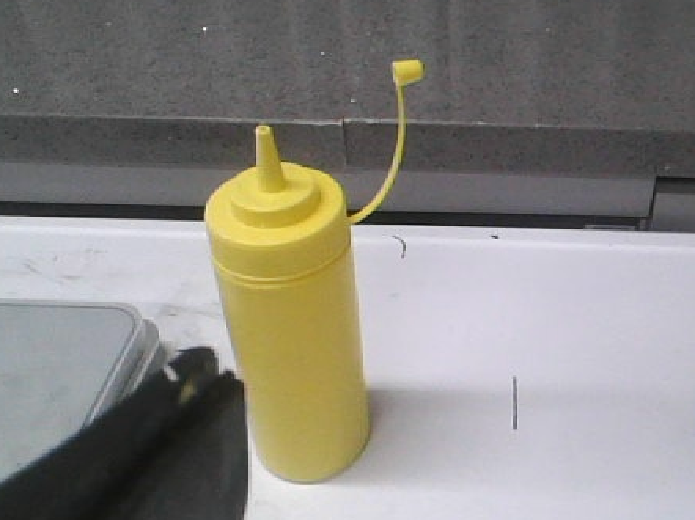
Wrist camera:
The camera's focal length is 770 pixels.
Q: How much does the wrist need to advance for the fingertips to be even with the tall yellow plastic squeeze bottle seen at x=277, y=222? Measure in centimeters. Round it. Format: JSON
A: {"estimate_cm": 20}
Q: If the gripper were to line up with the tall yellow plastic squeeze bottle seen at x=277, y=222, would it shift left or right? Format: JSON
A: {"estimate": "left"}
